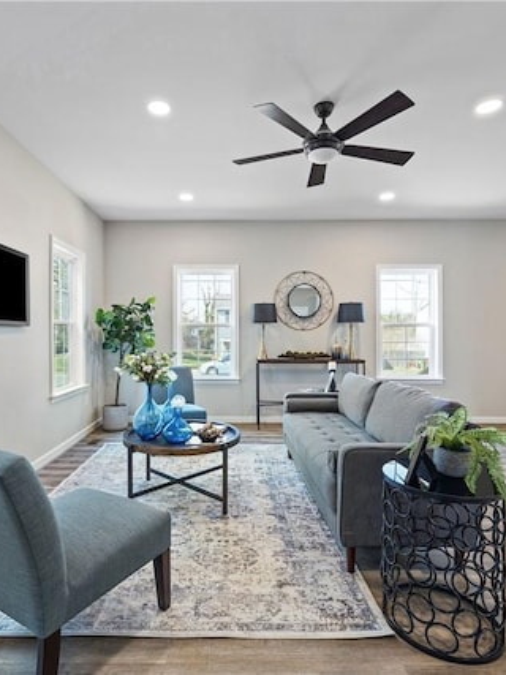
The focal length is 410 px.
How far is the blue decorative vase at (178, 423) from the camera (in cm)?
274.0
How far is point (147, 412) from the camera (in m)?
2.771
